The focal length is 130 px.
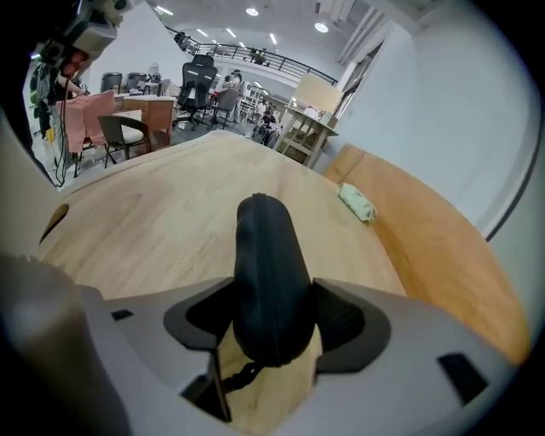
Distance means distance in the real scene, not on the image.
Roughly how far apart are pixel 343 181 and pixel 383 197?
0.392 meters

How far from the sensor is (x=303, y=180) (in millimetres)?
426

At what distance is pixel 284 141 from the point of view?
3.990 ft

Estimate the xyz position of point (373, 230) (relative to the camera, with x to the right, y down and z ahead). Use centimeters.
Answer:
(37.5, 6.0, 40.2)

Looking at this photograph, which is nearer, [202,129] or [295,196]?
[295,196]

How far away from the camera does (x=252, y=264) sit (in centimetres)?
10.0

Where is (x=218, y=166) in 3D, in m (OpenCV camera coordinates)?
(-0.122, -0.108, 0.266)

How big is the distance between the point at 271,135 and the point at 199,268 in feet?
8.261

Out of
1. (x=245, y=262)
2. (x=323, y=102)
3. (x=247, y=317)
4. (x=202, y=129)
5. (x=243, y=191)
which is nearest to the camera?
(x=247, y=317)

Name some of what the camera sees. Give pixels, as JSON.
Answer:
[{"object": "black glasses case", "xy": [262, 248]}, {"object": "pull cord", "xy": [242, 377]}]

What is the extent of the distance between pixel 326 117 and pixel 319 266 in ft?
5.084

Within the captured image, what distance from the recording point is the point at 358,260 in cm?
23.5

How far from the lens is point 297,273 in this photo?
10.0 cm

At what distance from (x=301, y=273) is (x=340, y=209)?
0.352m

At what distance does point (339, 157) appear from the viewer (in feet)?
3.364

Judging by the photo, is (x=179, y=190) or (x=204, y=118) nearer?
(x=179, y=190)

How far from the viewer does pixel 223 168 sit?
268 millimetres

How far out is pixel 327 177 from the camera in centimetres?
108.6
